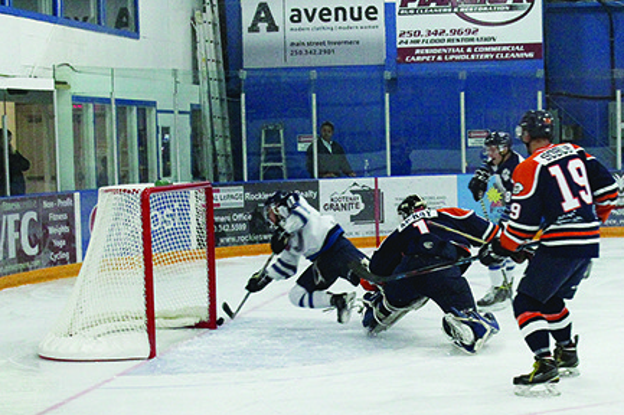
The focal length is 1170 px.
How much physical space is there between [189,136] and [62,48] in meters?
1.73

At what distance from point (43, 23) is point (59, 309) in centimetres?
426

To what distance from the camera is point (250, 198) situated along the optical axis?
13.5 metres

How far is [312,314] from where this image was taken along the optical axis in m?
8.38

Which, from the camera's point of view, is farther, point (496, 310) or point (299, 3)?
point (299, 3)

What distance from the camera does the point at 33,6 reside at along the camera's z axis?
1241cm

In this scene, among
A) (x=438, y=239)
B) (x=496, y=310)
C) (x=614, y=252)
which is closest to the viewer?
(x=438, y=239)

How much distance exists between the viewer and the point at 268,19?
1635 cm

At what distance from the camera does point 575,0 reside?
16.4 m

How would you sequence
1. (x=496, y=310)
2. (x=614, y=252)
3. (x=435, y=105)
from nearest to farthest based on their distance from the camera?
(x=496, y=310)
(x=614, y=252)
(x=435, y=105)

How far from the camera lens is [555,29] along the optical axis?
1650cm

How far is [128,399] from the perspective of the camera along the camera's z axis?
5.63 meters

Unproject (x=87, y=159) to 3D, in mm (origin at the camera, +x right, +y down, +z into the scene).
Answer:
(-2321, -496, 12354)

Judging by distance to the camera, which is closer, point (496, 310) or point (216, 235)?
point (496, 310)

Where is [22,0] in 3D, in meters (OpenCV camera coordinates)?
(-2.92, -2.09, 12.18)

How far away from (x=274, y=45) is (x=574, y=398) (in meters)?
11.7

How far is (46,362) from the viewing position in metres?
6.76

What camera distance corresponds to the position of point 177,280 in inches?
345

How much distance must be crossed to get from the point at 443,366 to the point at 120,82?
7.36 metres

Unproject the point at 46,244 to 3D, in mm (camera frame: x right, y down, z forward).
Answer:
(-2457, 345, 11077)

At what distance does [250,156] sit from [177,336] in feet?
21.6

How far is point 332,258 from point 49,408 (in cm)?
249

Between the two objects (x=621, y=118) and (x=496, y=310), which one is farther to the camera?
(x=621, y=118)
